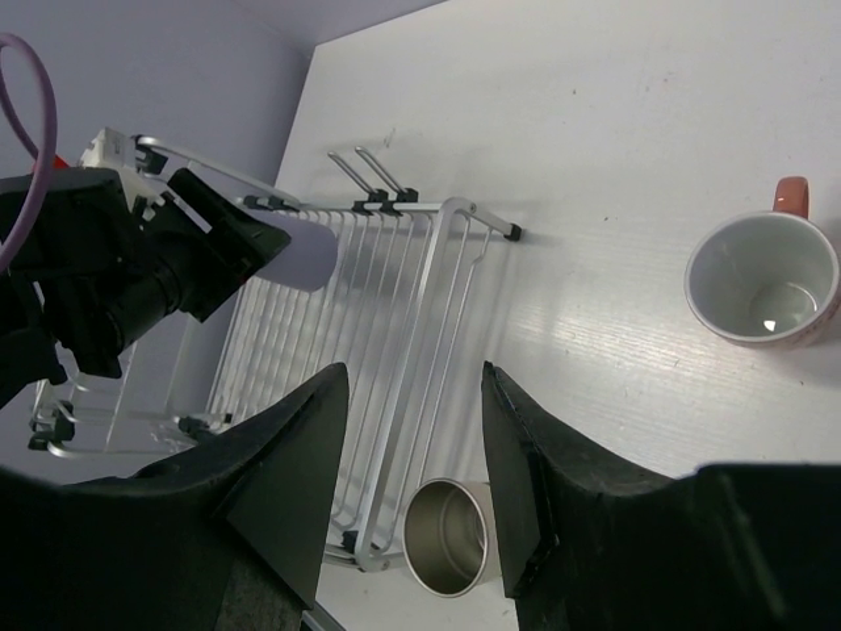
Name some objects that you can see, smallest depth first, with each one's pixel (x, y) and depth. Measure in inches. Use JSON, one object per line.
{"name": "white mug", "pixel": [769, 279], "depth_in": 12.3}
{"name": "metal cup", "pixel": [450, 535], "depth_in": 15.9}
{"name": "metal dish rack", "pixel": [397, 308], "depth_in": 22.0}

